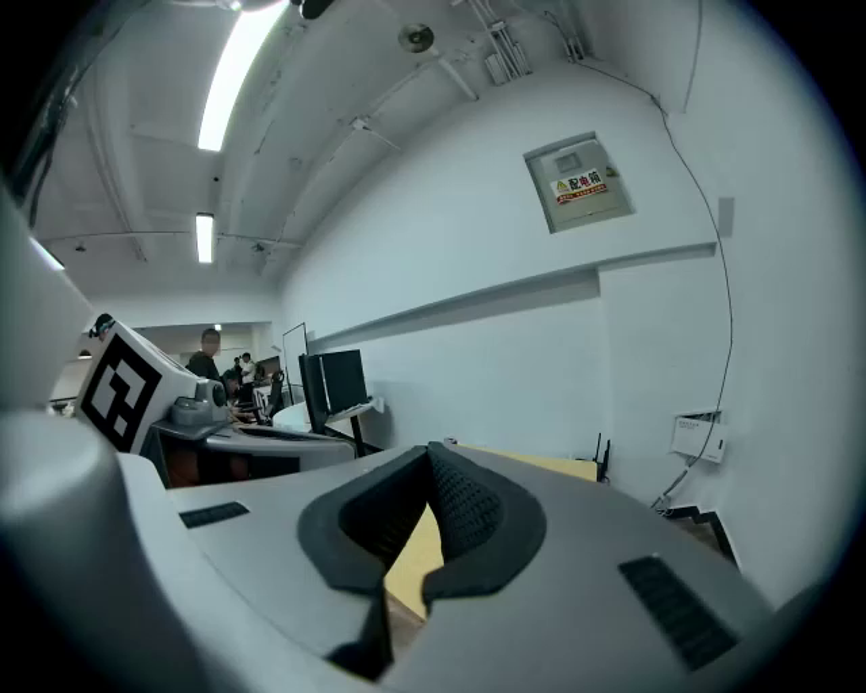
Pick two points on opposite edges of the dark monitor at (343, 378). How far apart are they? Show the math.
Real size ≈ 44.9 cm
Edges: (339, 352), (349, 407)
Size in pixels = √((349 − 339)² + (407 − 352)²) = 56 px
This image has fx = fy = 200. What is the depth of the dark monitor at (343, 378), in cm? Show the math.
Distance from the camera = focal length × real size / size in pixels = 200 × 44.9 / 56 = 160.4 cm
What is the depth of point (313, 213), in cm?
220.3
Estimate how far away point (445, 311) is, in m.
1.508
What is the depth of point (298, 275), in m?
2.941
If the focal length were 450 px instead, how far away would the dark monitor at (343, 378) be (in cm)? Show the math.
Distance from the camera = focal length × real size / size in pixels = 450 × 44.9 / 56 = 360.8 cm
